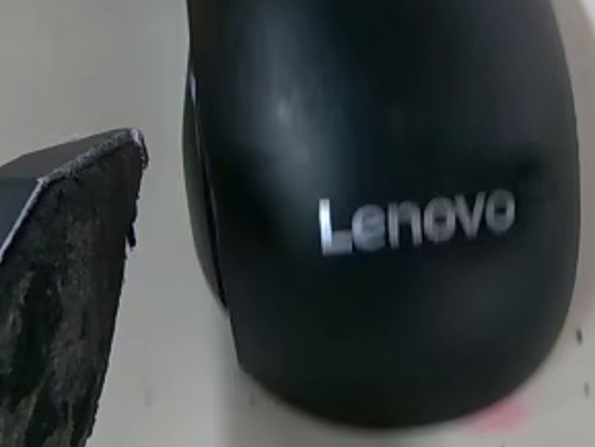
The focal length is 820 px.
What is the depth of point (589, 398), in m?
0.120
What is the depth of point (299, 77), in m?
0.120
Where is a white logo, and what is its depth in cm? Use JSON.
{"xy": [379, 227], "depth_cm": 11.1}
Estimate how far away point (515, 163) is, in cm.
11.8
